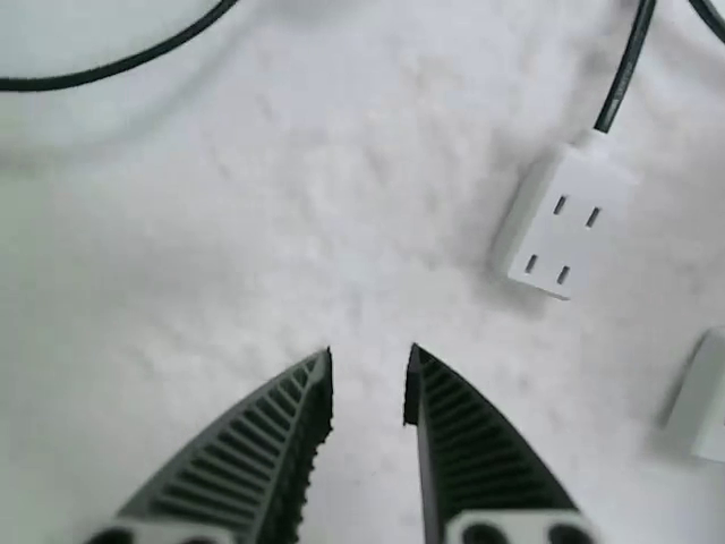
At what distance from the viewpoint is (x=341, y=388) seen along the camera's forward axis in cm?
21.9

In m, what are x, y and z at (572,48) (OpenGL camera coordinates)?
(0.069, 0.075, -0.170)

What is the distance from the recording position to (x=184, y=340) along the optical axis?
216 mm

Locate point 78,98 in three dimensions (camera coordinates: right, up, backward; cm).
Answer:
(-10.3, 6.3, -18.6)

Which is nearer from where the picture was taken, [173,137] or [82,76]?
[82,76]

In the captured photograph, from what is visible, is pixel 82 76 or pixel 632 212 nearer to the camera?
pixel 82 76

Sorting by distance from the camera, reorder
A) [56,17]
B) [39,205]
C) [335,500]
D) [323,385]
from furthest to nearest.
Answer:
[335,500] → [39,205] → [56,17] → [323,385]

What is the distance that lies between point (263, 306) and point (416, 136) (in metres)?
0.090

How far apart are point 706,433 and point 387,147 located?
15.9 centimetres

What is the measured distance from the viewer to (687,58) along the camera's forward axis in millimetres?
169

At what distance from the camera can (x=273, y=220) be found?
7.73 inches

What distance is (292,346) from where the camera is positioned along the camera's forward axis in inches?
8.40

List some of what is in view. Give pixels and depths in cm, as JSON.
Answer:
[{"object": "outlet socket", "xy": [560, 231], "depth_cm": 18.4}]

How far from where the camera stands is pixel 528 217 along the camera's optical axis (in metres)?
0.185

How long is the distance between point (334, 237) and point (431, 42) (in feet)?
0.250

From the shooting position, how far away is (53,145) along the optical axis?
192mm

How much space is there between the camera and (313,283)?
204 mm

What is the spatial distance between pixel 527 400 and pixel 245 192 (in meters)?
0.142
